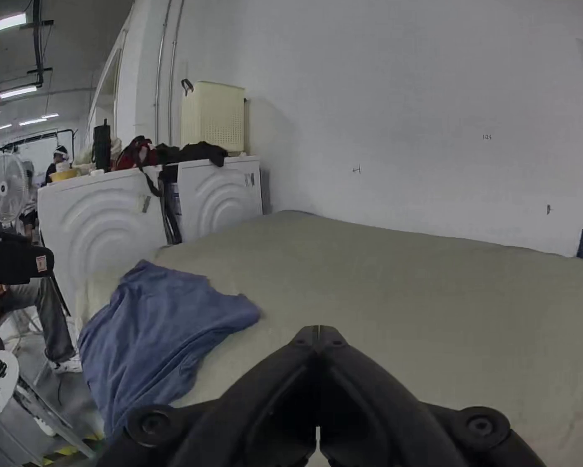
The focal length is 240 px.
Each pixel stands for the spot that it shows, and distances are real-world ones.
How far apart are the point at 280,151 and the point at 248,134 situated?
328mm

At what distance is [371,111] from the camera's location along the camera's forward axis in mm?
1029

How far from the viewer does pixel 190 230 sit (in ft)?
3.660

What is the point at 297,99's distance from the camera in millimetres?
1276

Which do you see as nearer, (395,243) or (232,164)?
(395,243)

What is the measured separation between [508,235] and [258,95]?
66.76 inches

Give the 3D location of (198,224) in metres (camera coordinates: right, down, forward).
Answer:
(-0.471, -0.043, 1.146)

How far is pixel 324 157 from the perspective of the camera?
4.170 feet

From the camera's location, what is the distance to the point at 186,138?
4.431 ft

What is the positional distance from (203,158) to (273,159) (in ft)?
1.702

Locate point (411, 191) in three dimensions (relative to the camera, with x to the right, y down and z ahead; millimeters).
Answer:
(567, -198, 1015)

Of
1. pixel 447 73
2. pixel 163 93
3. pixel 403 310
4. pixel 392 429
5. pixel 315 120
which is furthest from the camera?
pixel 163 93

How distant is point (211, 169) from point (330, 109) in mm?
707

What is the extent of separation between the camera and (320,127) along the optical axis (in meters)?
1.235

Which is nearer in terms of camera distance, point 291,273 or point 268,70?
point 291,273

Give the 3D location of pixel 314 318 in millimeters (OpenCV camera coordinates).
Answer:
(43, 175, 466)

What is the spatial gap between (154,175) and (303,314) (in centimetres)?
86.0

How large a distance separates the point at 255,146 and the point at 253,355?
1462mm

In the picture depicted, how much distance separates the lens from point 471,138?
76.7cm

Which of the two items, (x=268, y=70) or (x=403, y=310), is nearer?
(x=403, y=310)

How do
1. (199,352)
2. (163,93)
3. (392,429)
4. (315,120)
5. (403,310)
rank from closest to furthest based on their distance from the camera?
(392,429) → (199,352) → (403,310) → (315,120) → (163,93)

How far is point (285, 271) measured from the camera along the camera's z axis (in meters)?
0.676

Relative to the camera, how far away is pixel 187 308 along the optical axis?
50.0 centimetres
